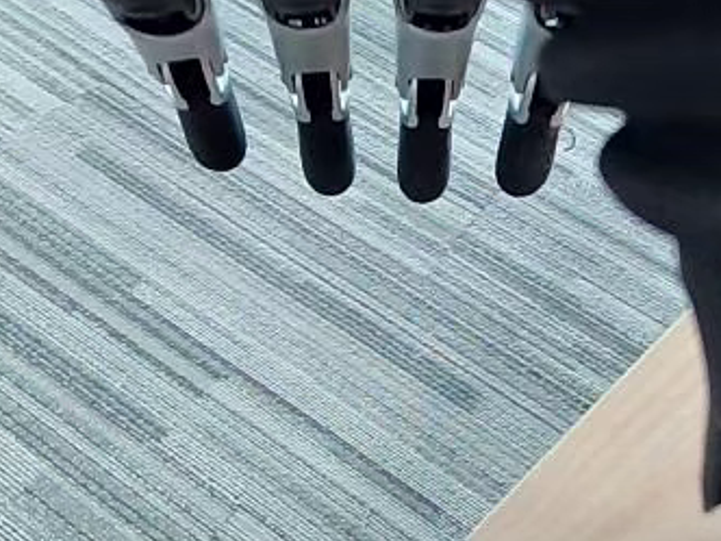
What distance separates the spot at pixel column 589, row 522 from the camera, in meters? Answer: 0.362 m.
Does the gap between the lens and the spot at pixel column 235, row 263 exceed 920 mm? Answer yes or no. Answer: No.
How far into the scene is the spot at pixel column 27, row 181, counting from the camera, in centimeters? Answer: 73.3 cm.
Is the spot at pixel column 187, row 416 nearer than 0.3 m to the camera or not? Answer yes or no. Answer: No.
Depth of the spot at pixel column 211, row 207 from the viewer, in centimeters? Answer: 74.6 cm.
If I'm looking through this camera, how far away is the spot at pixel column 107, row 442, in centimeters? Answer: 57.1 cm.
